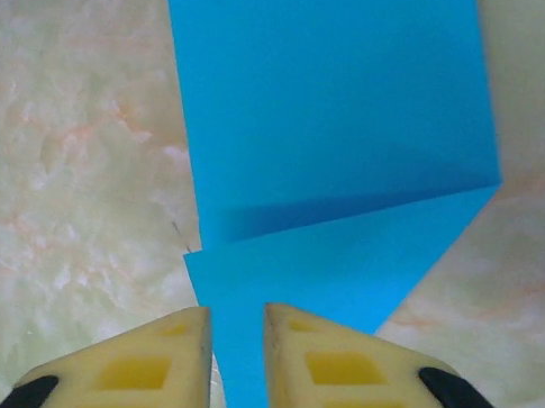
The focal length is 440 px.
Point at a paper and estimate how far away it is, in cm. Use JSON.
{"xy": [334, 81], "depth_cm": 14.9}
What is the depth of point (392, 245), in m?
0.140
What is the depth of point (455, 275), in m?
0.135
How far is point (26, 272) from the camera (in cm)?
23.6
